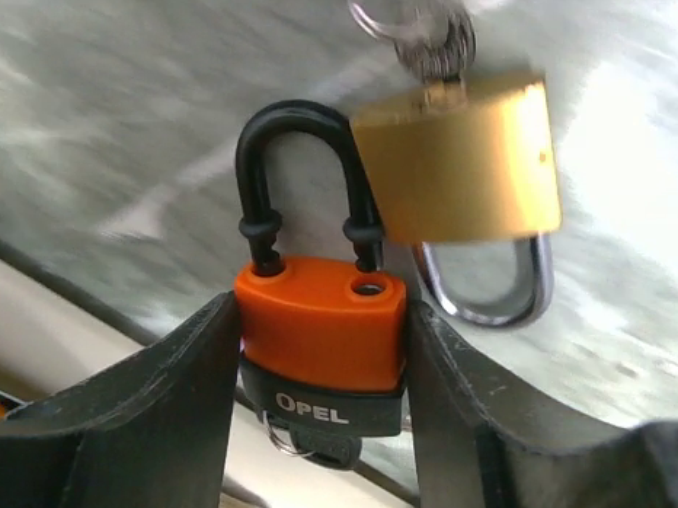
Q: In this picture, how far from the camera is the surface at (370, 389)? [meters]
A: Approximately 0.134m.
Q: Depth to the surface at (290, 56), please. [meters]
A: It's 0.115m away.
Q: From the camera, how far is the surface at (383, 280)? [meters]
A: Estimated at 0.135m.
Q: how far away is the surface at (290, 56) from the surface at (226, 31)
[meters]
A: About 0.014m.
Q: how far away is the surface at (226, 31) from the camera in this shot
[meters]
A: 0.115m from the camera.
